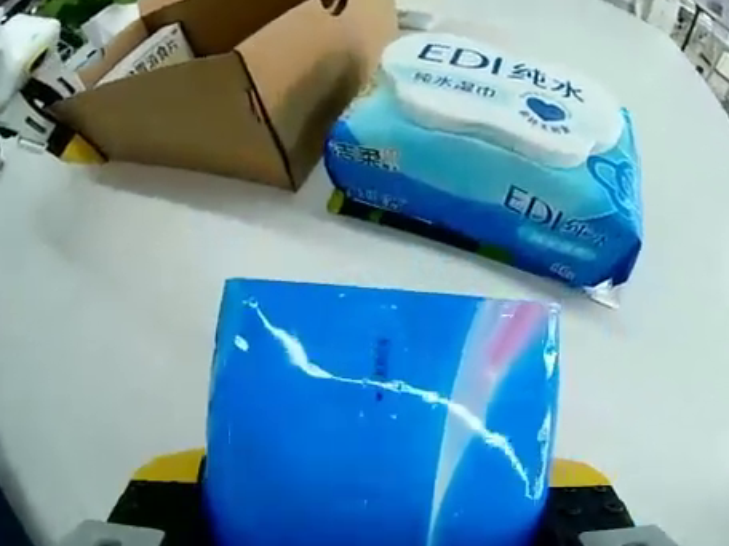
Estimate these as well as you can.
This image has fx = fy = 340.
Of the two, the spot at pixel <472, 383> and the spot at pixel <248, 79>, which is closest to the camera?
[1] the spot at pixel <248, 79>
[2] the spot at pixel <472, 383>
[2]

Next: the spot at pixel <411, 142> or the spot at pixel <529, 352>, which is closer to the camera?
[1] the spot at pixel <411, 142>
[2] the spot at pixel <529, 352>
[2]

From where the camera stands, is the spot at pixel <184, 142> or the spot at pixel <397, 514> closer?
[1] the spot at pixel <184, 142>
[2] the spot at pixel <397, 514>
[2]

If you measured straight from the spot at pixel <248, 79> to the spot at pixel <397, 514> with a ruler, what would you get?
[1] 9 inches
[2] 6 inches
[2]

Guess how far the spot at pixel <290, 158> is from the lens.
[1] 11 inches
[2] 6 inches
[2]

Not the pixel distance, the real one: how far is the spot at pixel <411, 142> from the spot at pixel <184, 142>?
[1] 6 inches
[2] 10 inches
[1]

